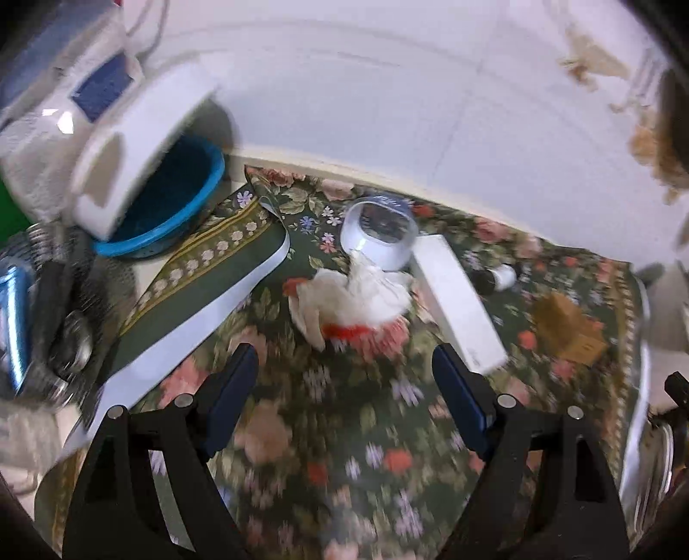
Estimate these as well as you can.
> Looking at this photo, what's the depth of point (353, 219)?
233 millimetres.
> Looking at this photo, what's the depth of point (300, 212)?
277 millimetres.
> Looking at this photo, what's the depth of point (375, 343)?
211 millimetres.
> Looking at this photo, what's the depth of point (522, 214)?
258 millimetres.
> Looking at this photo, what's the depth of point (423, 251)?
255 millimetres.
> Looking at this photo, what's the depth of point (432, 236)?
270 millimetres.
